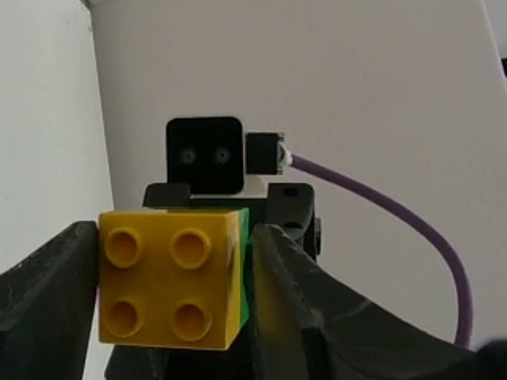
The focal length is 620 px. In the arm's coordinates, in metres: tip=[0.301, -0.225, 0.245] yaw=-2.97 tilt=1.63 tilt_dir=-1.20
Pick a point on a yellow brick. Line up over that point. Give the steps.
Yellow brick: pixel (171, 268)
Spot straight below the gripper: (184, 235)
Offset right in the image ≈ 0.002 m
Offset up in the image ≈ -0.008 m
Image right, in the arm's axes = (cos(yaw), sin(yaw)) = (cos(-2.97), sin(-2.97)) = (-0.985, -0.171)
Image up, in the arm's axes = (-sin(yaw), cos(yaw)) = (0.171, -0.985)
Move = offset right · image right + offset up · image up = 0.002 · (-0.985, -0.171) + (-0.008) · (0.171, -0.985) = (-0.003, 0.008) m
New position = tip + move = (0.301, -0.225) + (-0.003, 0.008) = (0.298, -0.217) m
Length of the move = √((-0.003)² + 0.008²) = 0.009 m
Lined up already (within 0.02 m)? 0.009 < 0.02, so yes
